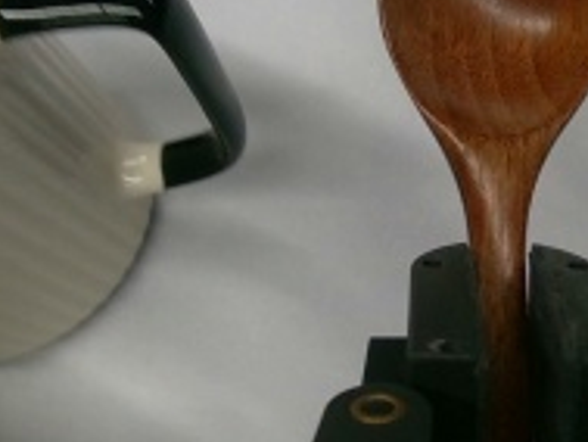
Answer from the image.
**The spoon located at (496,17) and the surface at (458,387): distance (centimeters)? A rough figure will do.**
Close to 6 cm.

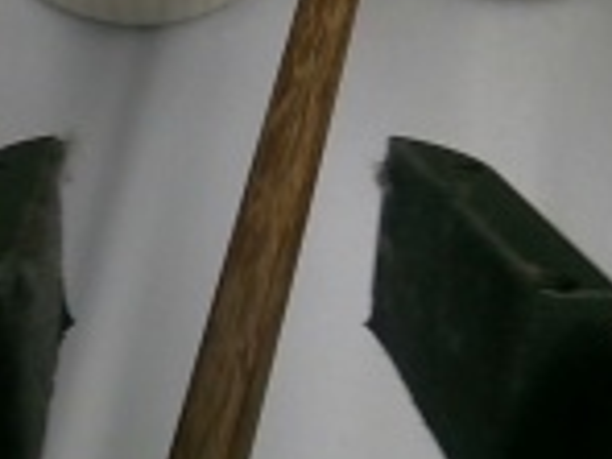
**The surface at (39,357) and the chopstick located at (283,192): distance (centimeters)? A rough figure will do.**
Close to 3 cm.

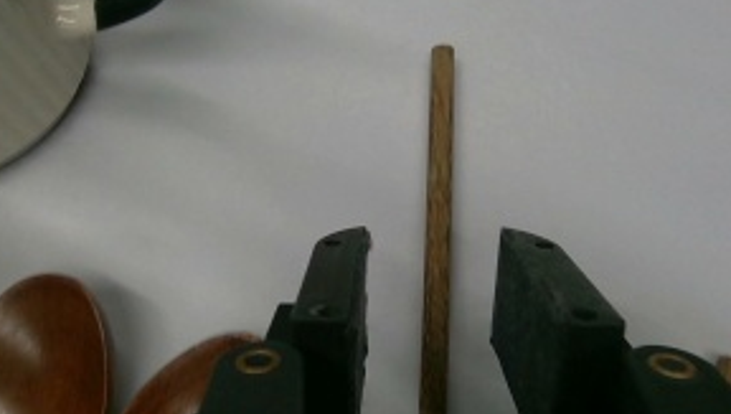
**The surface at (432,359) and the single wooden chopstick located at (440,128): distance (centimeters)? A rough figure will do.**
Close to 6 cm.

